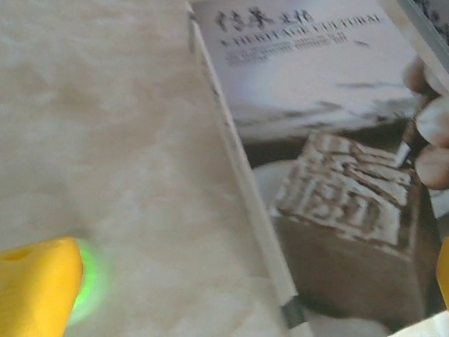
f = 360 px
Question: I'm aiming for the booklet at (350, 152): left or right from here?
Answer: Relative to the gripper, the booklet at (350, 152) is on the right.

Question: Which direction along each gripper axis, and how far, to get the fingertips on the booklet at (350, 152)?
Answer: In gripper coordinates, the offset from the fingertips to the booklet at (350, 152) is 6.1 cm to the right, 5.2 cm down and 13.7 cm forward.

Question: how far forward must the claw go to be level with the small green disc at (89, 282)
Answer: The small green disc at (89, 282) lies ahead of the gripper tips, along the gripper axis, by 8.0 cm.

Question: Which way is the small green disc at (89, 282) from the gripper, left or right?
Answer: To line up with the small green disc at (89, 282), the gripper must shift left.

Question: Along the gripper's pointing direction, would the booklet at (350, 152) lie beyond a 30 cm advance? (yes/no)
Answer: no

